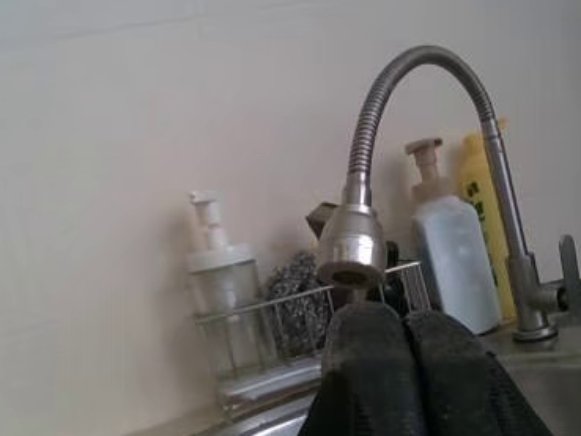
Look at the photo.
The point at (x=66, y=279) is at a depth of 54 centimeters.
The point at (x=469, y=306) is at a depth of 56 centimeters.
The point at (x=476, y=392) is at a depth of 7 centimeters.
